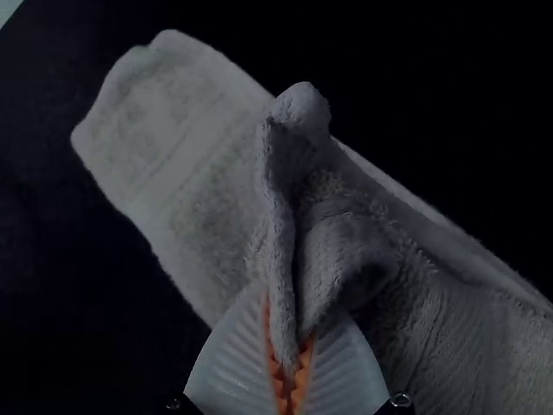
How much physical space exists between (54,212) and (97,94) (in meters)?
0.09

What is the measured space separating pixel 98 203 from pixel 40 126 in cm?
10.8

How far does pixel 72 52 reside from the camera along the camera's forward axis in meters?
0.33

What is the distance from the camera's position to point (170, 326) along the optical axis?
8.68 inches

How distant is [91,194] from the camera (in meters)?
0.27

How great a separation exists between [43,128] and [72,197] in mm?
79

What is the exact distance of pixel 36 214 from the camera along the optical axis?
0.933 feet

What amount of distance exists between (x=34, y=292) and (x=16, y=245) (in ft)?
0.14

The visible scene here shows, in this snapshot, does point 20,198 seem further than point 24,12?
No

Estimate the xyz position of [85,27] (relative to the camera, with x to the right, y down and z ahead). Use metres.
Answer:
(-0.163, -0.156, 0.332)

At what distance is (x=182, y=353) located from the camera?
21.3 centimetres

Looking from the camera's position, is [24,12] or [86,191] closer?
[86,191]

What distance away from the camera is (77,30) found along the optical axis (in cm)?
33.6

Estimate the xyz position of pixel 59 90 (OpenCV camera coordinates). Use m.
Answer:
(-0.171, -0.096, 0.316)

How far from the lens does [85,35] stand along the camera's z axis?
32.7 cm

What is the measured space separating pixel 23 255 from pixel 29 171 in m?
0.06

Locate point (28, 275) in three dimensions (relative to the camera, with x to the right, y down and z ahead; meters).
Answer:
(-0.169, 0.039, 0.272)

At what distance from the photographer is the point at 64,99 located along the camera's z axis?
12.16 inches

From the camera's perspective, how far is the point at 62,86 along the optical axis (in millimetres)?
316

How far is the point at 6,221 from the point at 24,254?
41 mm

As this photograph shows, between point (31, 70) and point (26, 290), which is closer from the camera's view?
point (26, 290)
